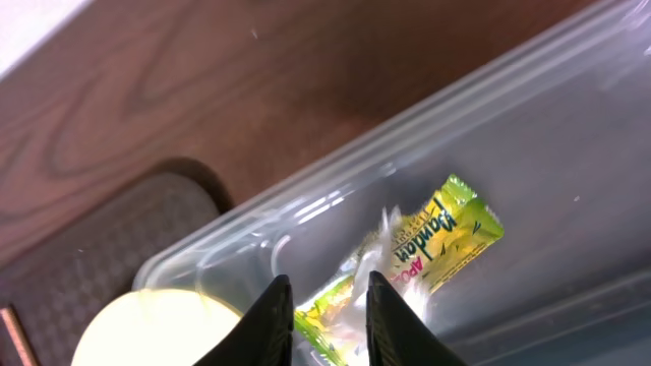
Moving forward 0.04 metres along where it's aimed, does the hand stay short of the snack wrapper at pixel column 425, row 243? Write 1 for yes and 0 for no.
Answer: 1
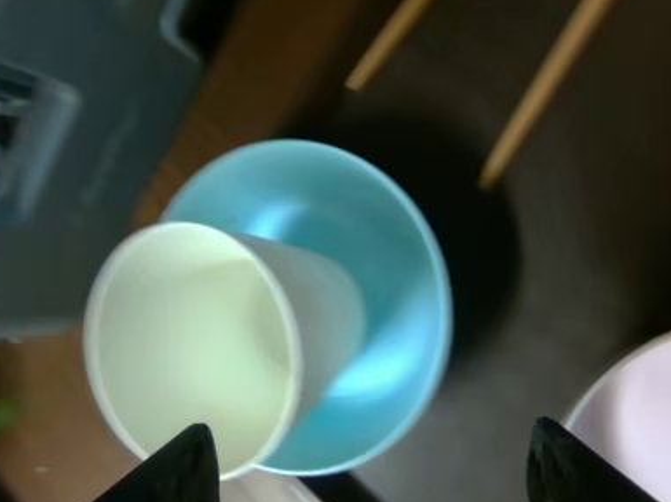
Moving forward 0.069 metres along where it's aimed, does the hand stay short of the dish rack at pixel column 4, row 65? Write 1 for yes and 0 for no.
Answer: 1
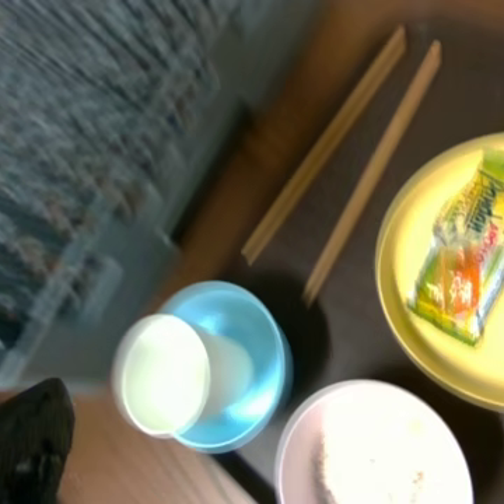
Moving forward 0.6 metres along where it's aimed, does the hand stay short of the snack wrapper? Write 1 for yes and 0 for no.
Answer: 0
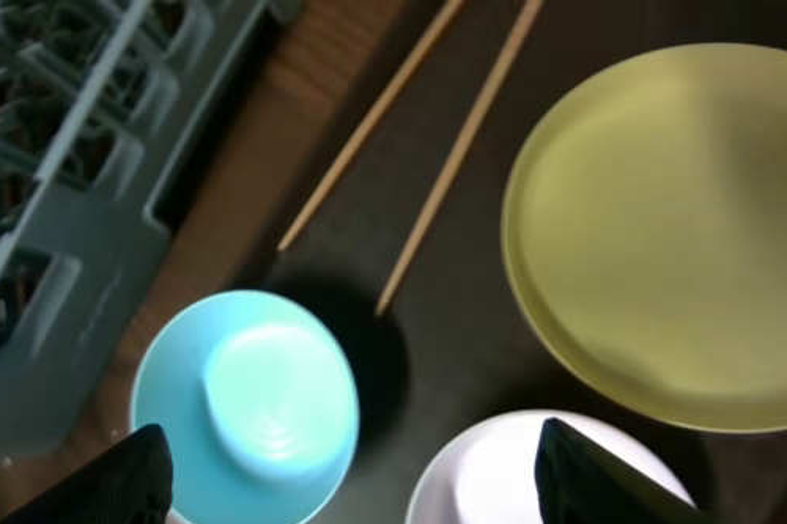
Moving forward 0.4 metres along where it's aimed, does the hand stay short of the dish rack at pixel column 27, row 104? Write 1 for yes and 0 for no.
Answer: 0
